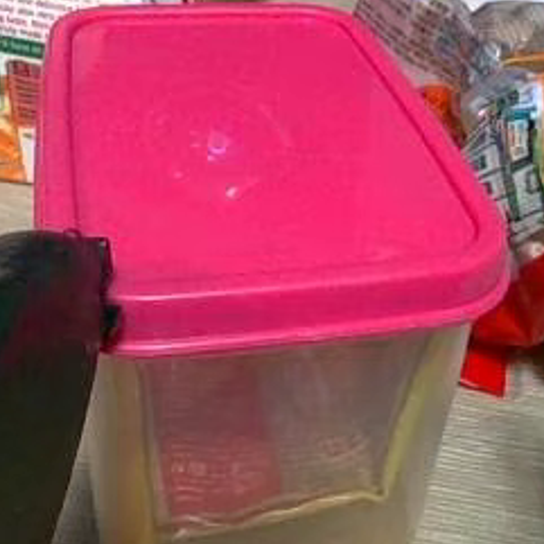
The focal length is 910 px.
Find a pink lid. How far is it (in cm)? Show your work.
Location: (278, 195)
Endpoints: (37, 187), (460, 160)
Span in the image = √((460 − 37)² + (187 − 160)²) = 424 px
Actual span ≈ 6.3 cm
Distance from the camera = focal length × actual span ÷ span in the image = 910 × 6.3 ÷ 424 = 13.5 cm
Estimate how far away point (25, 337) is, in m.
0.07
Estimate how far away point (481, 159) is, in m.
0.18
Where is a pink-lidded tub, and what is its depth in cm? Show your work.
Location: (310, 251)
Endpoints: (123, 308), (504, 232)
Span in the image = √((504 − 123)² + (308 − 232)²) = 389 px
Actual span ≈ 5.3 cm
Distance from the camera = focal length × actual span ÷ span in the image = 910 × 5.3 ÷ 389 = 12.4 cm
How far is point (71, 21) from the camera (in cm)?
17.2
